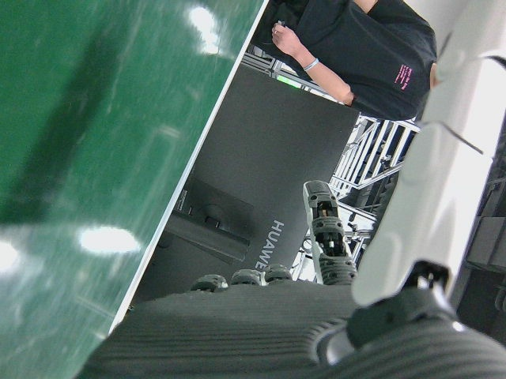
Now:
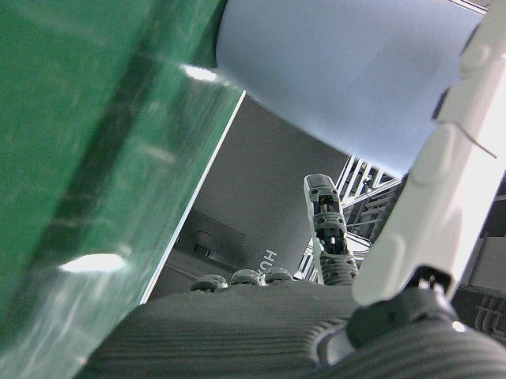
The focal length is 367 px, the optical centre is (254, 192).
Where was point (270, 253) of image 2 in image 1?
[278, 224]
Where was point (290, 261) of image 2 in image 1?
[298, 231]
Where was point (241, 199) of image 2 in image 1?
[249, 171]
